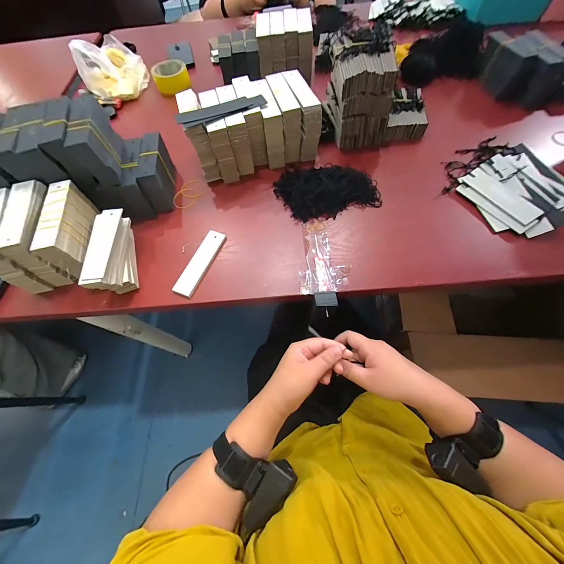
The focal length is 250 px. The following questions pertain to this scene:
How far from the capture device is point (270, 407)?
0.30m

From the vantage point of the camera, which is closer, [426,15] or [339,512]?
[339,512]

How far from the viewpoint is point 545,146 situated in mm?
639

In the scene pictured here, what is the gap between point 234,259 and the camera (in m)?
0.42

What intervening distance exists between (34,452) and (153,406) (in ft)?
2.59

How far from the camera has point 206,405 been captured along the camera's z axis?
110.3 centimetres

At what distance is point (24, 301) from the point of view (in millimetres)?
421

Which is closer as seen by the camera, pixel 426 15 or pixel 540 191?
pixel 540 191

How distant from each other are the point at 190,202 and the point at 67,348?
1064mm

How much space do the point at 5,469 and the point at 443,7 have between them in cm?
264.8

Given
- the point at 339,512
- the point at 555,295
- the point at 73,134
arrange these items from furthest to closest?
1. the point at 555,295
2. the point at 73,134
3. the point at 339,512

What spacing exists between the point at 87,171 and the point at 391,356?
21.05 inches

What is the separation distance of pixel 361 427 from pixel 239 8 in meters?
1.59

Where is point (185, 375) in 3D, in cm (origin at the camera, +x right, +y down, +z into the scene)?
(-44.3, 42.7, 113.1)

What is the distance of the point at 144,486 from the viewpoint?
3.083 feet

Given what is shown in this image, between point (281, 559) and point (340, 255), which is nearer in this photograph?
point (281, 559)

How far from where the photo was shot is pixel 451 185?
1.582 ft

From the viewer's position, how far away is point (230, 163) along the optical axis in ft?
1.57

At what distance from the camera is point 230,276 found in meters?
0.41

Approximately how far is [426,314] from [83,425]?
142.2 centimetres

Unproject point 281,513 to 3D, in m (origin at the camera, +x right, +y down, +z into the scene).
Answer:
(0.000, 0.230, 0.245)

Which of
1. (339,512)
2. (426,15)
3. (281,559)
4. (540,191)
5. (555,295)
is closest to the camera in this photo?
(281,559)

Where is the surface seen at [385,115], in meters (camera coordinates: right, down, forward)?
(0.202, -0.325, 0.481)
